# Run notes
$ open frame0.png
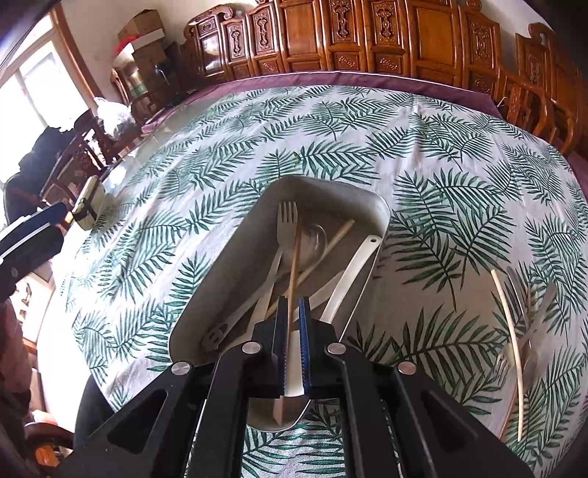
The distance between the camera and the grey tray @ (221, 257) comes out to 0.191 m.
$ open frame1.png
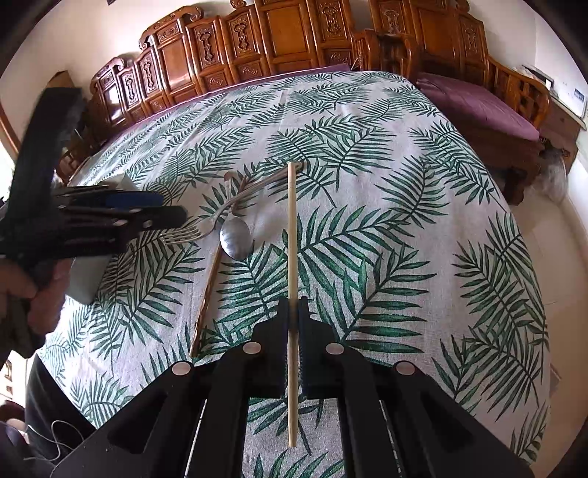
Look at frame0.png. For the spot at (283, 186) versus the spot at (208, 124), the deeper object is the spot at (208, 124).
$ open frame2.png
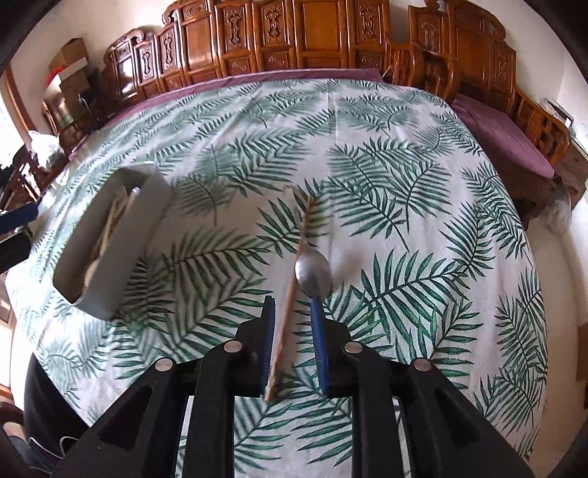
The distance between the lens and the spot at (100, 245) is 0.242 m.
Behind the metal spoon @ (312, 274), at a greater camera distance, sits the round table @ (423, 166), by 0.078 m.
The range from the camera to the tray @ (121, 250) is 0.201 m.
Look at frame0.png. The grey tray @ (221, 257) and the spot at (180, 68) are 1.949 m apart.
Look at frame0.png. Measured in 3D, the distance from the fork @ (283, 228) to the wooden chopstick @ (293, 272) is 0.050 m.
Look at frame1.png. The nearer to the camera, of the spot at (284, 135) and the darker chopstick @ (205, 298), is the darker chopstick @ (205, 298).
